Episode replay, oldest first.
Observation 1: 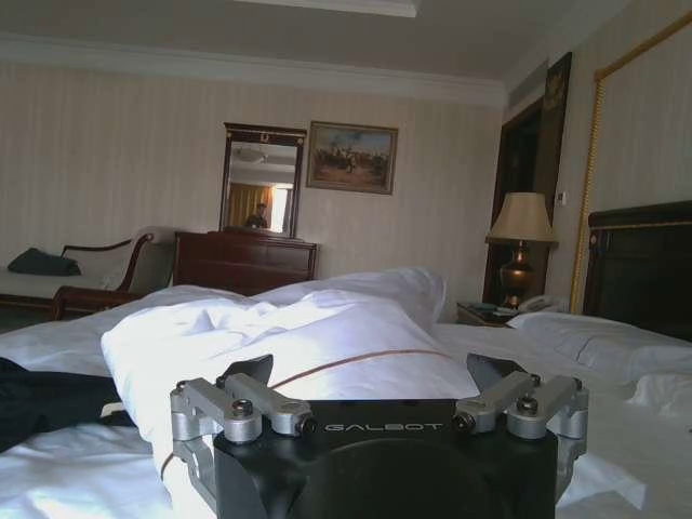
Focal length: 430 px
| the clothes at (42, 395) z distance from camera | 0.56 metres |
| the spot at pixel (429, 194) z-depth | 3.73 metres |
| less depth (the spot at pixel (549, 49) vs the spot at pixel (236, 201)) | the spot at pixel (549, 49) |
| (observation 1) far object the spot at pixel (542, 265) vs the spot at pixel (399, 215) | the spot at pixel (399, 215) |
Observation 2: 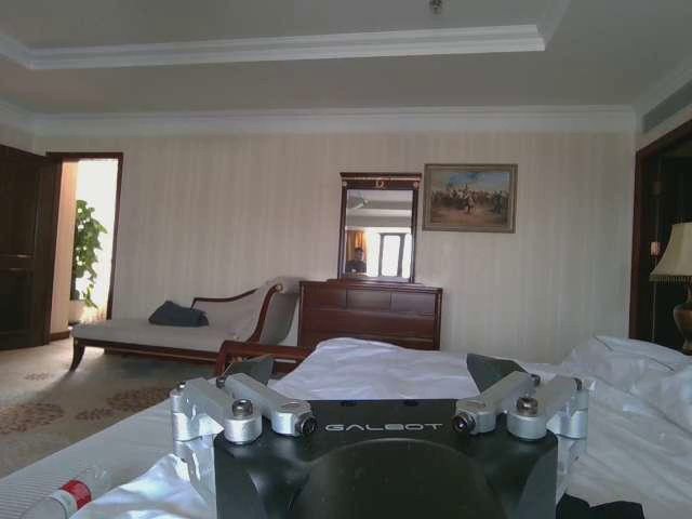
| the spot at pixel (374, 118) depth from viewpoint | 3.77 metres |
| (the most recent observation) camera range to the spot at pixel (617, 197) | 3.40 metres |
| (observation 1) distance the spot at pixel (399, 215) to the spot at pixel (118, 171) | 2.50 metres |
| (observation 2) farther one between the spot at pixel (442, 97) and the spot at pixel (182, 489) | the spot at pixel (442, 97) |
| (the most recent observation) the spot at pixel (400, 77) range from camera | 3.14 metres |
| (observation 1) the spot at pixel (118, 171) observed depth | 3.72 metres |
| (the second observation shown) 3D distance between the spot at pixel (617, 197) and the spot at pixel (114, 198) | 4.83 metres |
